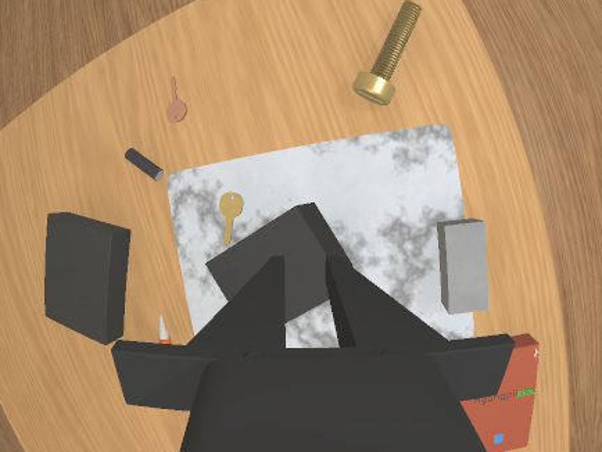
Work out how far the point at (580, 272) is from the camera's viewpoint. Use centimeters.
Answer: 98.5 cm
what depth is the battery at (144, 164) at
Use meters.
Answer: 0.378 m
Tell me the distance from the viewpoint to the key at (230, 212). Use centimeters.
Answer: 37.6 cm
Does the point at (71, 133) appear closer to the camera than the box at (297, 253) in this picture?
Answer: nope
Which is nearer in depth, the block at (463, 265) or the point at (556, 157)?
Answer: the block at (463, 265)
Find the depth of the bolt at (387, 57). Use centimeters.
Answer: 31.2 cm
